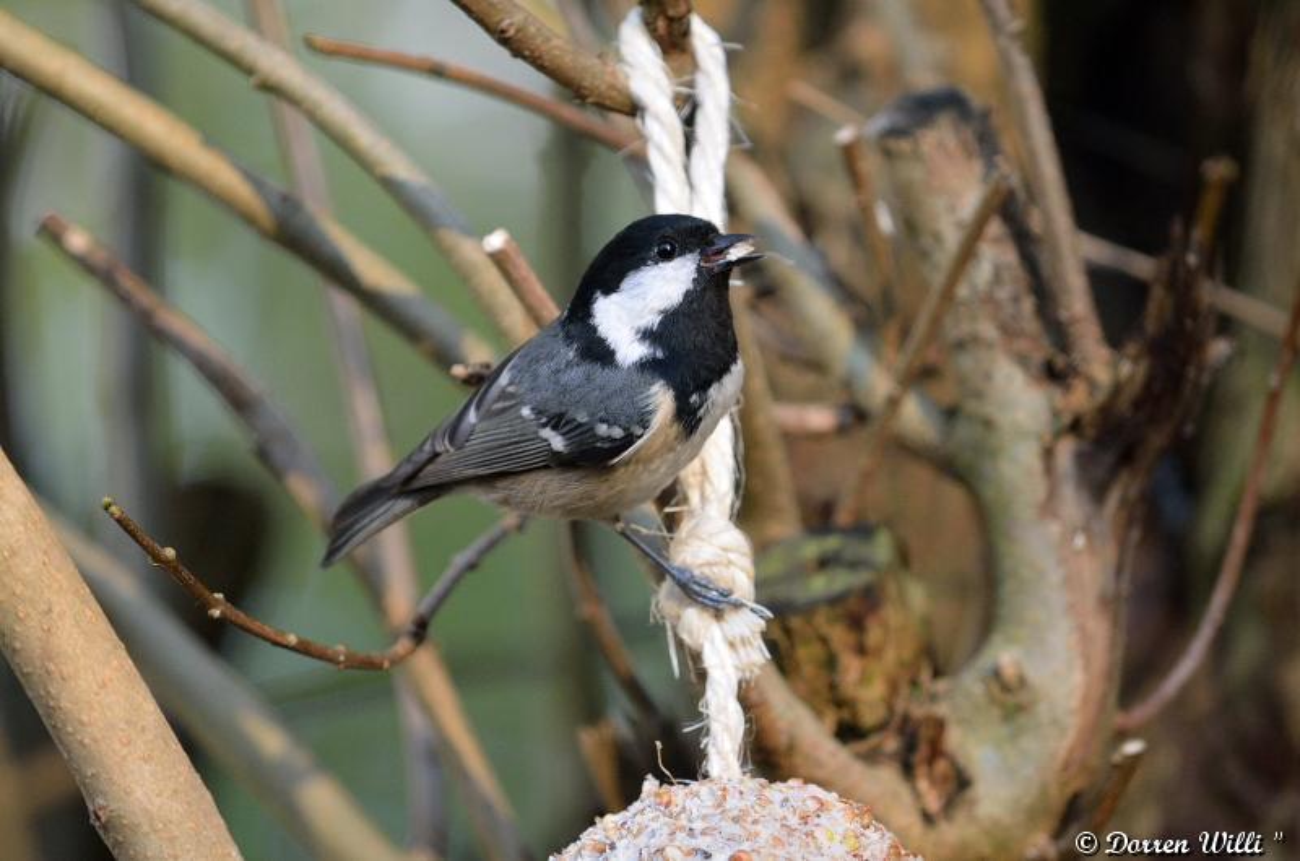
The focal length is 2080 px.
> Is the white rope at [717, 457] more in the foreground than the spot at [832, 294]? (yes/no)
yes
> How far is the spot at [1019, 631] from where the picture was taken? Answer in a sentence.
In camera coordinates, the spot at [1019, 631] has a depth of 42.1 cm.
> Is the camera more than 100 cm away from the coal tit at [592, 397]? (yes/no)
no
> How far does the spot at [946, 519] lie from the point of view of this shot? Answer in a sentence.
The distance between the lens and the spot at [946, 519] is 58.8 cm.
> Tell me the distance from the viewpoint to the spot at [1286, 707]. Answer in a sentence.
The spot at [1286, 707] is at a depth of 52.5 cm.
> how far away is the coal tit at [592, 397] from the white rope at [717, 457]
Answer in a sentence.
Measured point to point, the white rope at [717, 457] and the coal tit at [592, 397] are 6.2 cm apart.
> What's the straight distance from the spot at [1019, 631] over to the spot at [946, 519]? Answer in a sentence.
The real-world distance between the spot at [1019, 631] and the spot at [946, 519] is approximately 16.7 cm.
